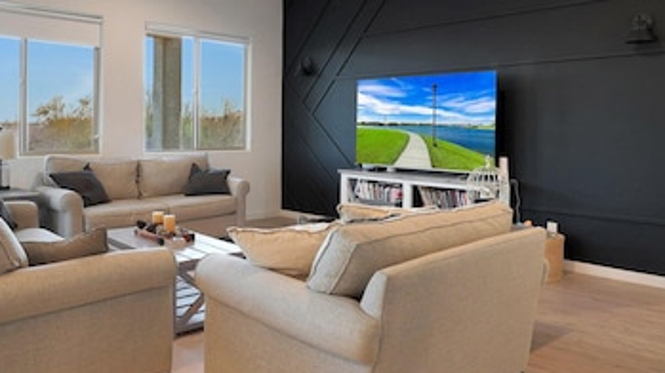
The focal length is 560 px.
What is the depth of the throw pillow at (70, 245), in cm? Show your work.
Opposite edges: (25, 253), (108, 241)
Physical size ≈ 34.2 cm
Size in pixels = √((108 − 25)² + (253 − 241)²) = 84 px
Distance = focal length × physical size ÷ size in pixels = 560 × 34.2 ÷ 84 = 228.0 cm
